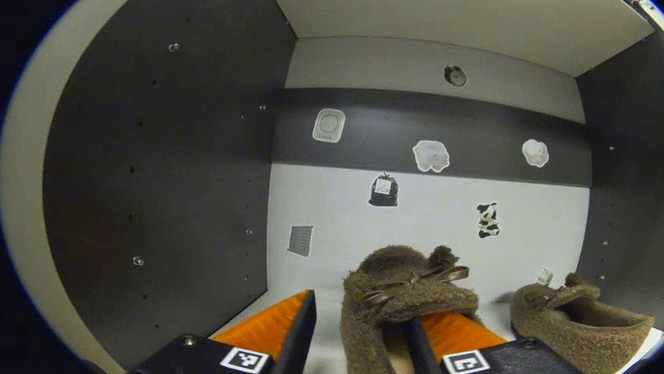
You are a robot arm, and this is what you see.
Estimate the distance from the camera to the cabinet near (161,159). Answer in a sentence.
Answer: The range from the camera to the cabinet near (161,159) is 13.6 cm.
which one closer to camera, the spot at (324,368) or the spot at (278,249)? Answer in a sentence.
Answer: Between the spot at (324,368) and the spot at (278,249), the one that comes first in depth is the spot at (324,368).
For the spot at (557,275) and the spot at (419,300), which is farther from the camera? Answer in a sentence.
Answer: In this photo, of the spot at (557,275) and the spot at (419,300), the more distant one is the spot at (557,275).
